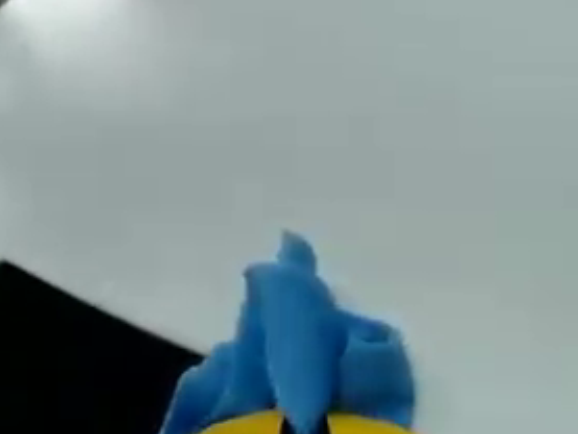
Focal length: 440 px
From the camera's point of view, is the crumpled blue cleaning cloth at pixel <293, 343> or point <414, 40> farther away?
Point <414, 40>

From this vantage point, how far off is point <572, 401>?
About 11.1 cm

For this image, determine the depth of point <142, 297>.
About 17.8 cm

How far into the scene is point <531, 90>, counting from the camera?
About 18.1 cm

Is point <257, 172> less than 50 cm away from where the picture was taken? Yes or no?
Yes

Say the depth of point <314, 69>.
About 22.7 cm

